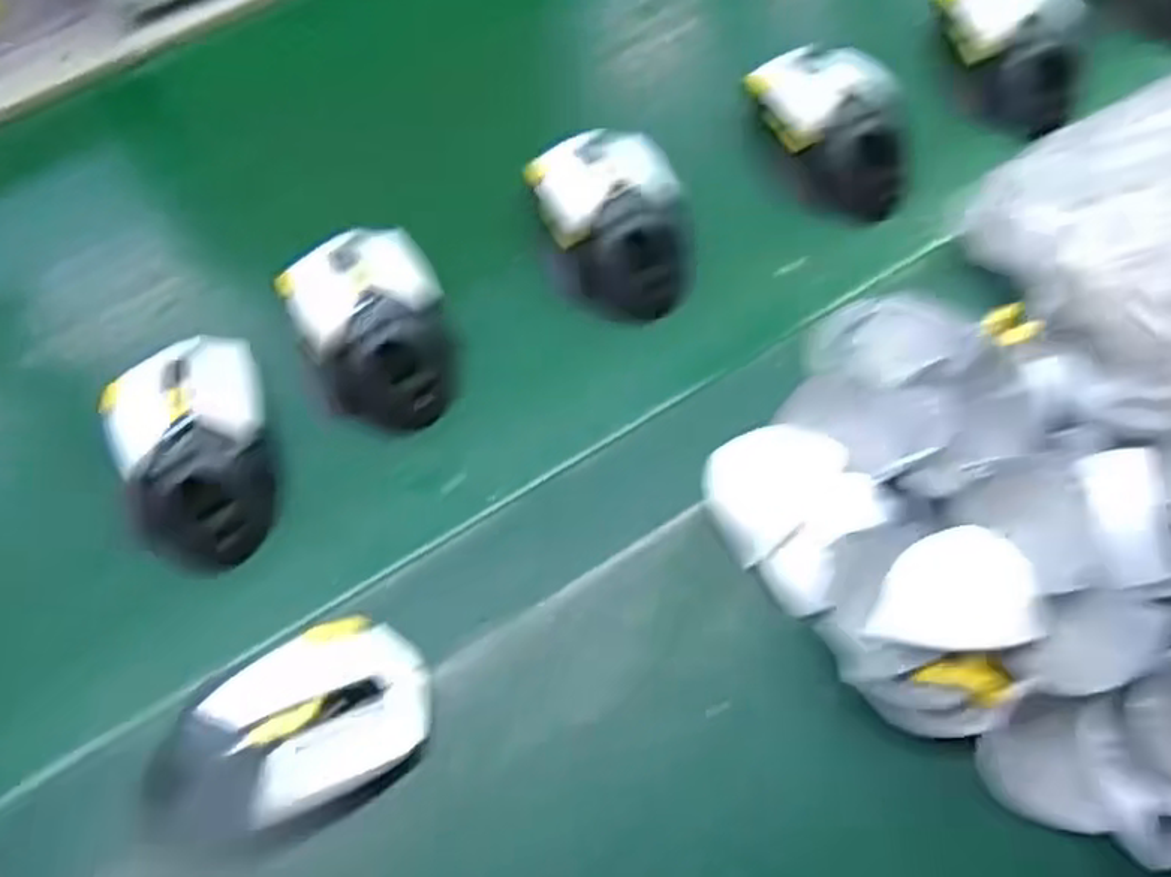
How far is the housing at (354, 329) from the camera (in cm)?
50.3
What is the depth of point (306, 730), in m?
0.381
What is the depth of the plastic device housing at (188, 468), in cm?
47.8
